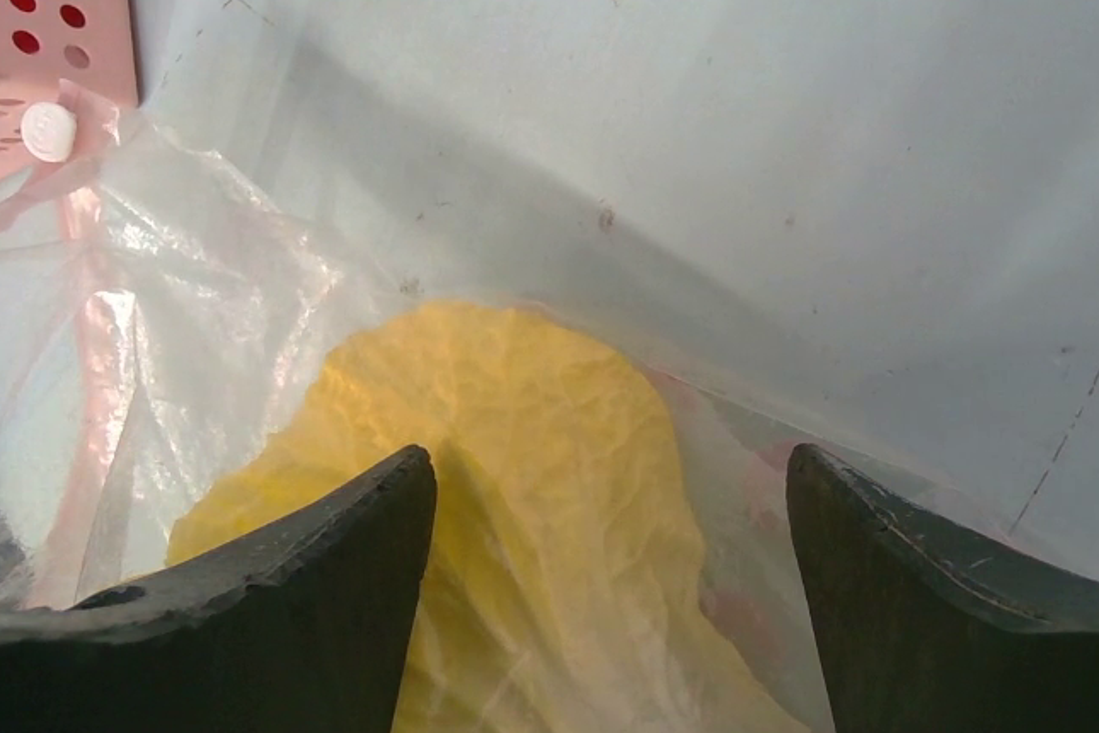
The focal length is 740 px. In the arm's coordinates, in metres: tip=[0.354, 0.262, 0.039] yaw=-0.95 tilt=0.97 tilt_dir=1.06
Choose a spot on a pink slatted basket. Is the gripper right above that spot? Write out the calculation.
Pink slatted basket: pixel (0, 28)
Going straight down, the gripper lands at: (607, 459)
Error right in the image ≈ -0.225 m
Error up in the image ≈ 0.132 m
Image right, in the arm's axes = (cos(yaw), sin(yaw)) = (cos(-0.95), sin(-0.95)) = (0.582, -0.813)
Image up, in the arm's axes = (-sin(yaw), cos(yaw)) = (0.813, 0.582)
Move = error right · image right + error up · image up = -0.225 · (0.582, -0.813) + 0.132 · (0.813, 0.582) = (-0.024, 0.260) m
Goal = tip + move = (0.354, 0.262) + (-0.024, 0.260) = (0.330, 0.522) m
Distance to move = √((-0.024)² + 0.260²) = 0.261 m
Lined up (within 0.02 m)? 0.261 ≥ 0.02, so no
